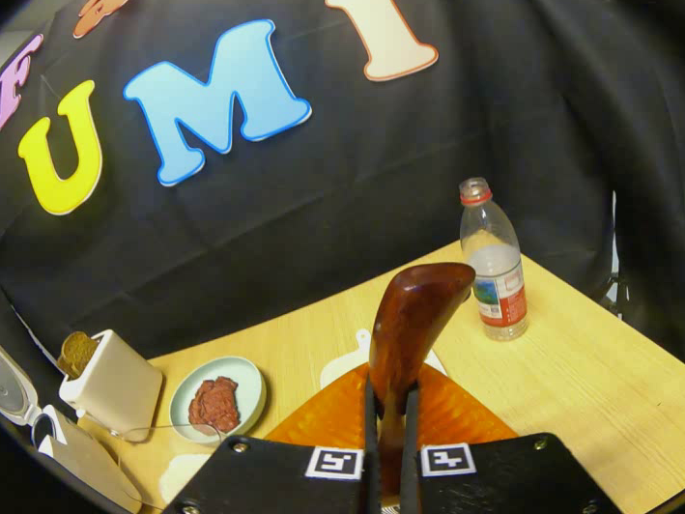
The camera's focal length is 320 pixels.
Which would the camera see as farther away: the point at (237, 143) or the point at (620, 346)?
the point at (237, 143)
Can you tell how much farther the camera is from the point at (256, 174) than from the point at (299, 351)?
5.3 inches
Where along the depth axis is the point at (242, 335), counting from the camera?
24.6 inches
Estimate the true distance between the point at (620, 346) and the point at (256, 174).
28.9 inches
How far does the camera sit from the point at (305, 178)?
25.9 inches
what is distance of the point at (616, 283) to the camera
21.2 inches
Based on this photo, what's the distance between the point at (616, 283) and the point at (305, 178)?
32.0 inches
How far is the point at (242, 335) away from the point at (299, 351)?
7.1 inches
